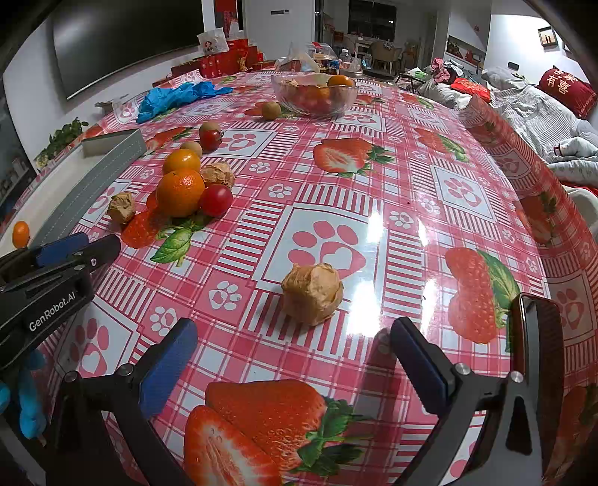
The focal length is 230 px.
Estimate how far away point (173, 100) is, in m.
0.341
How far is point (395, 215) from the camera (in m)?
0.162
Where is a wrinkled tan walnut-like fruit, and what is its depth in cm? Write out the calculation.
Location: (312, 289)
Endpoints: (283, 295), (342, 293)
Size in the image = √((342 - 283)² + (295 - 293)²) = 59 px
Real size ≈ 2.7 cm
Depth = focal length · real size / size in the image = 230 · 2.7 / 59 = 10.5 cm
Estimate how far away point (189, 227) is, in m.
0.156
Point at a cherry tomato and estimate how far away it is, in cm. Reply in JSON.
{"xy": [216, 198], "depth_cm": 15.0}
